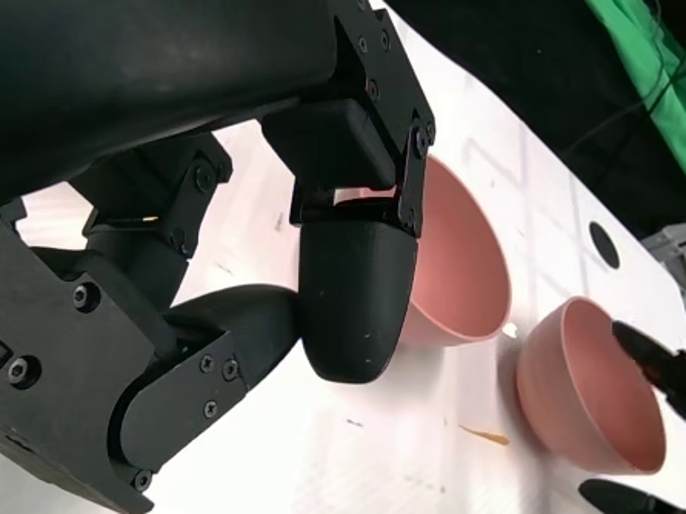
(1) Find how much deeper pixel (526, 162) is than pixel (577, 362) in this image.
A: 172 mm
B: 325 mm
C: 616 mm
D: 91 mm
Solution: A
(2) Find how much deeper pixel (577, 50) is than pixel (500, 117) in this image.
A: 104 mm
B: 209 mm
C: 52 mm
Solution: B
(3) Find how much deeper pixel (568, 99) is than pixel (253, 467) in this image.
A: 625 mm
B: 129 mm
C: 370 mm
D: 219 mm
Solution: A
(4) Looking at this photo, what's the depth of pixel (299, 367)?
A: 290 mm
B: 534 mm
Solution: A
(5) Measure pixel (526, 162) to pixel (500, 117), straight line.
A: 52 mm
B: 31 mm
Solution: A
